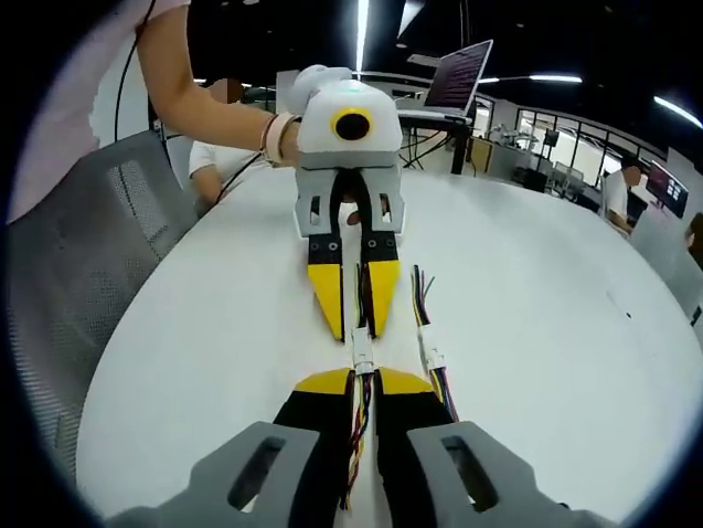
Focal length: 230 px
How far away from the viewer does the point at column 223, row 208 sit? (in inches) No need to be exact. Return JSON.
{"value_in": 12}

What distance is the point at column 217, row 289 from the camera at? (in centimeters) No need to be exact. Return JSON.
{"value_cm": 18}

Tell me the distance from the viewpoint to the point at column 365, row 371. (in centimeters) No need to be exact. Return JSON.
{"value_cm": 12}

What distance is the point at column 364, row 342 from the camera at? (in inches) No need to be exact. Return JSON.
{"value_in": 6}

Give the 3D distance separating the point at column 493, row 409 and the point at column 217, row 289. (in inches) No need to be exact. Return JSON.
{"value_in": 9}

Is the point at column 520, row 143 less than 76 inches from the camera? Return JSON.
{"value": false}

